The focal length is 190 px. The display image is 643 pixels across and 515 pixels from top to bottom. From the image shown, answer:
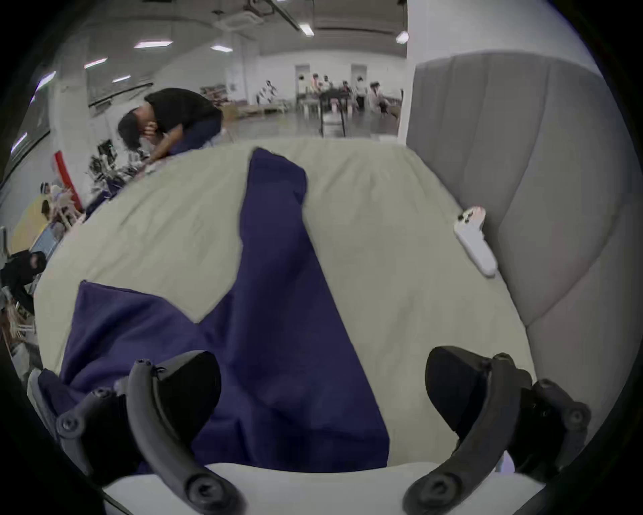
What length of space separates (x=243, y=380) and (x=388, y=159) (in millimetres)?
616

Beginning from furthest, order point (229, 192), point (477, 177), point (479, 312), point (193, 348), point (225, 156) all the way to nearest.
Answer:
point (225, 156)
point (229, 192)
point (477, 177)
point (479, 312)
point (193, 348)

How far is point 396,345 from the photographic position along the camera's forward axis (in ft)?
0.56

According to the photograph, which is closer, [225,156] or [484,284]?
[484,284]

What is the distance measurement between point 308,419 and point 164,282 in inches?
10.16

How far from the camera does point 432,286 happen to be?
215mm

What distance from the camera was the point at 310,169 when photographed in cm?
44.1

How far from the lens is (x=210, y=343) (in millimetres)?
164

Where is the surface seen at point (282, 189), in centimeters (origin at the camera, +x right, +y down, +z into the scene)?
(-7.1, -12.2, 32.6)

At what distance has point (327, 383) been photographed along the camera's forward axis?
145 millimetres

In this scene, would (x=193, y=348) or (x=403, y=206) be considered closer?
(x=193, y=348)

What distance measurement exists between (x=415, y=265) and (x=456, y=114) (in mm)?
405

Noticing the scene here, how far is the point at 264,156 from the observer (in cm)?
40.0

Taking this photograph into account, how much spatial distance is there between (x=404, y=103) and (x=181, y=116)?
1.37m

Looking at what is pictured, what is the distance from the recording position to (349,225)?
290 millimetres

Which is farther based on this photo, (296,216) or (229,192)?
(229,192)

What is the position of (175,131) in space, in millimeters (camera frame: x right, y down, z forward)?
(-889, -767, 757)

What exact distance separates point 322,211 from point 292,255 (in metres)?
0.12

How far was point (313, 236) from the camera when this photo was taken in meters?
0.27

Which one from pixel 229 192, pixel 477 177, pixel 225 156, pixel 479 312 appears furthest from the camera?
pixel 225 156

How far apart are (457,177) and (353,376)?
1.495 feet

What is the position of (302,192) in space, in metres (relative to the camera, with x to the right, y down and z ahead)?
(-0.037, -0.124, 0.351)

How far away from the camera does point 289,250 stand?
22.7cm
